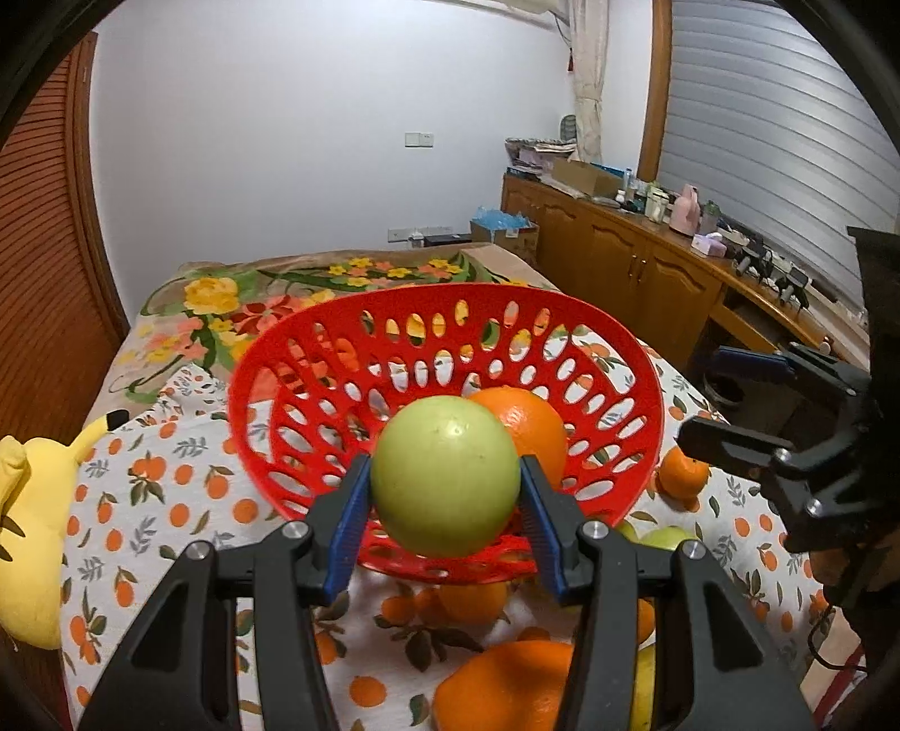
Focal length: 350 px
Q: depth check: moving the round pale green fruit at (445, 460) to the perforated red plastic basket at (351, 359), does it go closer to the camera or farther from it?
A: farther
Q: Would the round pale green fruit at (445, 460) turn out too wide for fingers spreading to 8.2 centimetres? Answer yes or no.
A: no
